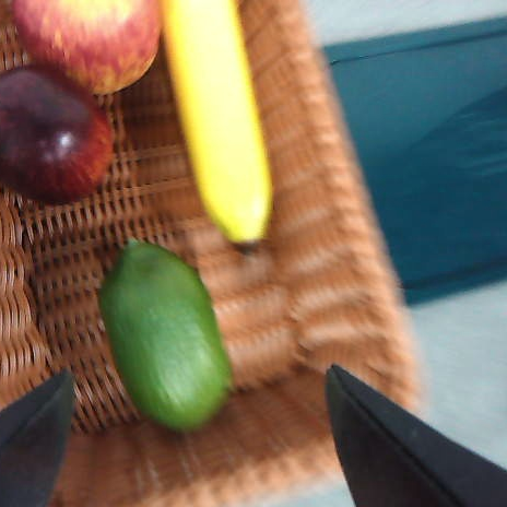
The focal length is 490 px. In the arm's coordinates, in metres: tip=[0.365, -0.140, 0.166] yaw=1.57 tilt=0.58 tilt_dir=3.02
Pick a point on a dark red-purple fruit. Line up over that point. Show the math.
Dark red-purple fruit: pixel (39, 133)
Spot straight below the gripper: (189, 377)
Offset right in the image ≈ -0.064 m
Offset up in the image ≈ 0.103 m
Image right, in the arm's axes = (cos(yaw), sin(yaw)) = (cos(1.57), sin(1.57)) = (0.001, 1.000)
Image up, in the arm's axes = (-sin(yaw), cos(yaw)) = (-1.000, 0.001)
Move = offset right × image right + offset up × image up = -0.064 × (0.001, 1.000) + 0.103 × (-1.000, 0.001) = (-0.103, -0.064) m
New position = tip + move = (0.365, -0.140) + (-0.103, -0.064) = (0.262, -0.204) m
Length of the move = √((-0.103)² + (-0.064)²) = 0.121 m
Already lined up (within 0.02 m)? 0.121 ≥ 0.02, so no
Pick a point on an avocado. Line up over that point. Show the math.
Avocado: pixel (165, 334)
Spot straight below the gripper: (189, 377)
Offset right in the image ≈ -0.010 m
Offset up in the image ≈ 0.018 m
Image right, in the arm's axes = (cos(yaw), sin(yaw)) = (cos(1.57), sin(1.57)) = (0.001, 1.000)
Image up, in the arm's axes = (-sin(yaw), cos(yaw)) = (-1.000, 0.001)
Move = offset right × image right + offset up × image up = -0.010 × (0.001, 1.000) + 0.018 × (-1.000, 0.001) = (-0.018, -0.010) m
New position = tip + move = (0.365, -0.140) + (-0.018, -0.010) = (0.347, -0.150) m
Length of the move = √((-0.018)² + (-0.010)²) = 0.021 m
Already lined up (within 0.02 m)? 0.021 ≥ 0.02, so no
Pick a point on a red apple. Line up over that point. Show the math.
Red apple: pixel (89, 35)
Spot straight below the gripper: (189, 377)
Offset right in the image ≈ -0.045 m
Offset up in the image ≈ 0.150 m
Image right, in the arm's axes = (cos(yaw), sin(yaw)) = (cos(1.57), sin(1.57)) = (0.001, 1.000)
Image up, in the arm's axes = (-sin(yaw), cos(yaw)) = (-1.000, 0.001)
Move = offset right × image right + offset up × image up = -0.045 × (0.001, 1.000) + 0.150 × (-1.000, 0.001) = (-0.150, -0.045) m
New position = tip + move = (0.365, -0.140) + (-0.150, -0.045) = (0.215, -0.185) m
Length of the move = √((-0.150)² + (-0.045)²) = 0.157 m
Already lined up (within 0.02 m)? 0.157 ≥ 0.02, so no
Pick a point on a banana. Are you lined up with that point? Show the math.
Banana: pixel (219, 121)
Spot straight below the gripper: (189, 377)
Offset right in the image ≈ 0.016 m
Offset up in the image ≈ 0.123 m
Image right, in the arm's axes = (cos(yaw), sin(yaw)) = (cos(1.57), sin(1.57)) = (0.001, 1.000)
Image up, in the arm's axes = (-sin(yaw), cos(yaw)) = (-1.000, 0.001)
Move = offset right × image right + offset up × image up = 0.016 × (0.001, 1.000) + 0.123 × (-1.000, 0.001) = (-0.123, 0.016) m
New position = tip + move = (0.365, -0.140) + (-0.123, 0.016) = (0.242, -0.124) m
Length of the move = √((-0.123)² + 0.016²) = 0.124 m
Lined up (within 0.02 m)? 0.124 ≥ 0.02, so no
